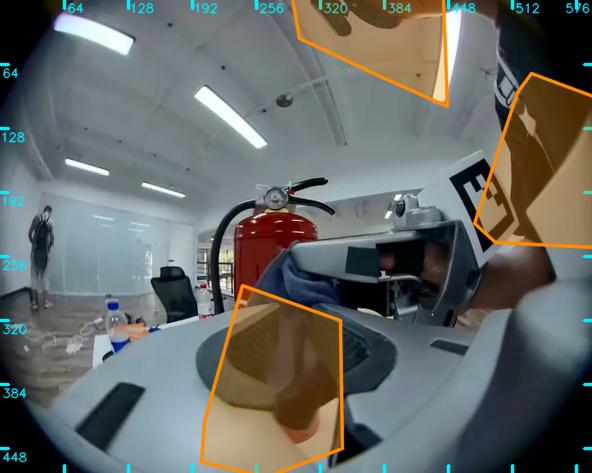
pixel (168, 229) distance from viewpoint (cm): 357
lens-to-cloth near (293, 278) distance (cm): 11
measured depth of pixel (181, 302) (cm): 120
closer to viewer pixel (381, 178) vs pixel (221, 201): pixel (381, 178)
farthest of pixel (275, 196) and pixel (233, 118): pixel (233, 118)
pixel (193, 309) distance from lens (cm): 129
